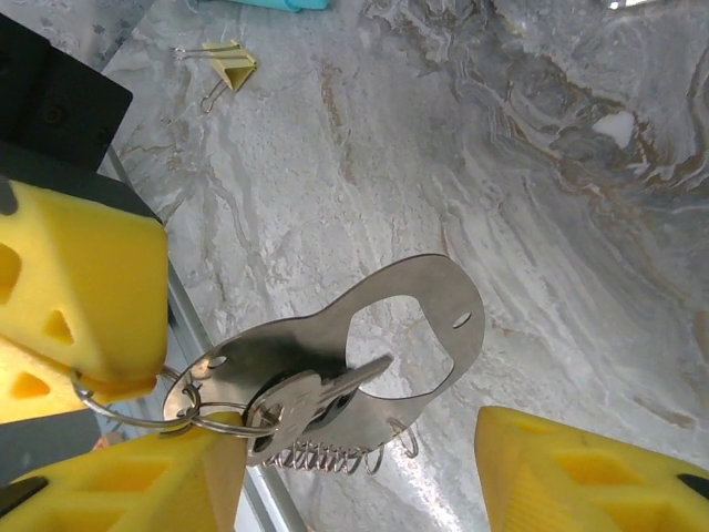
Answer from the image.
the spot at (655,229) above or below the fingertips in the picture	Above.
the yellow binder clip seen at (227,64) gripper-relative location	Left: 116 millimeters; up: 71 millimeters; forward: 362 millimeters.
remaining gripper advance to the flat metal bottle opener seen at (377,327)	162 millimeters.
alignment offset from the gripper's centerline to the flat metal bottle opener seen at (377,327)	Right: 13 millimeters; down: 80 millimeters.
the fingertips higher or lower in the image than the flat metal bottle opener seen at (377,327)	Lower.
